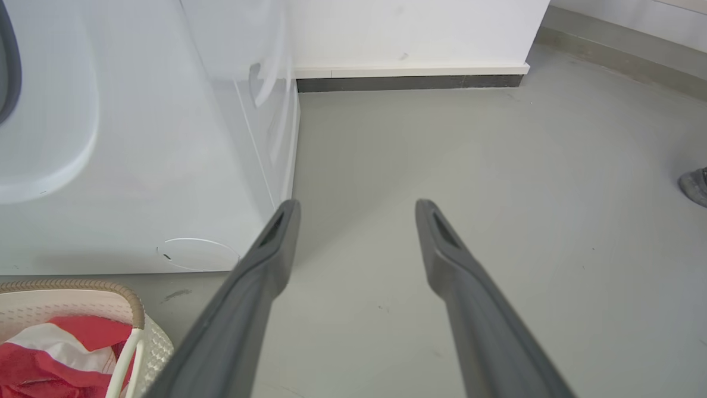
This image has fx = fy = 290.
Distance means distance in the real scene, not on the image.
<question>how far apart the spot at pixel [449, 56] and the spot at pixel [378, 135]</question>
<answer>33.2 cm</answer>
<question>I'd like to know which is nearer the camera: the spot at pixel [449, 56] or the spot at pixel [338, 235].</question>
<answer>The spot at pixel [338, 235]</answer>
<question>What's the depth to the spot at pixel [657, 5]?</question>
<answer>106.2 cm</answer>
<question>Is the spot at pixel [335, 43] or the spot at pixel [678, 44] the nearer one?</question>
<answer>The spot at pixel [335, 43]</answer>
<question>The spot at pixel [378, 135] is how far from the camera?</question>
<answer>76.7 cm</answer>
